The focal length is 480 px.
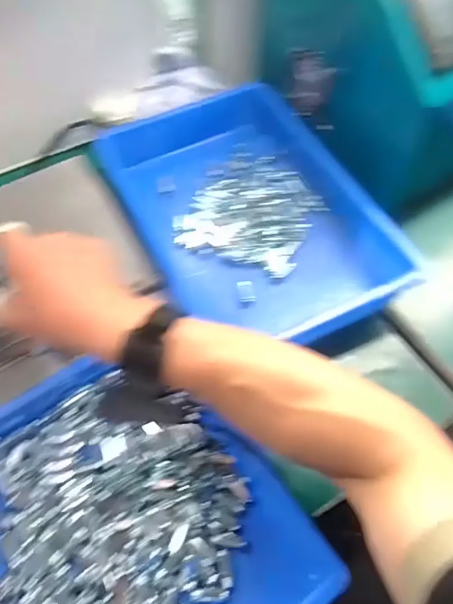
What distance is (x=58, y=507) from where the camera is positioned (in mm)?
409

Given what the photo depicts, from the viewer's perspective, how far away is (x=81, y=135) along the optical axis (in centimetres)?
65.2

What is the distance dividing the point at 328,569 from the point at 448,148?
63.8cm

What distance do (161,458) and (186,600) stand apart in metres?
0.113

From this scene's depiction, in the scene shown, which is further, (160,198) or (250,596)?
(160,198)

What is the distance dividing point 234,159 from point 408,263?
0.279 metres

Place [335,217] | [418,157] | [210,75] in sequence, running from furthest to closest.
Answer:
[418,157]
[210,75]
[335,217]

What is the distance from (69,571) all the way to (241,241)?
1.247ft

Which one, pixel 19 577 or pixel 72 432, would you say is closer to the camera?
pixel 19 577

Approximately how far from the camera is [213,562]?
39.7cm

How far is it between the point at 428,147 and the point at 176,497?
0.651 meters

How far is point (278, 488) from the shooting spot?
41.4 cm

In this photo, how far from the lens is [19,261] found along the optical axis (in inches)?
15.04

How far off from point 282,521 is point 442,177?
61.0 centimetres

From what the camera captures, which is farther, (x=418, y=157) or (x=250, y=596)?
(x=418, y=157)

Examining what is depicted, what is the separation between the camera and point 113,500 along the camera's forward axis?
16.08 inches

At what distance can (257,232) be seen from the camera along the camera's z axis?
0.589 m

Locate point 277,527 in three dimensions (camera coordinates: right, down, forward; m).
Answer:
(0.044, 0.192, 0.404)

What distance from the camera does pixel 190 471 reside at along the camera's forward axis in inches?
16.85

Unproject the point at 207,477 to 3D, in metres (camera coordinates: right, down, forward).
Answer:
(-0.017, 0.158, 0.428)

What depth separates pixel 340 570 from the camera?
0.371 m

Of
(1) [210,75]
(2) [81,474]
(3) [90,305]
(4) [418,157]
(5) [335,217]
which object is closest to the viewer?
(3) [90,305]

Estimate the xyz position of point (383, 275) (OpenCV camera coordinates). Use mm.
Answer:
(175, -29, 529)
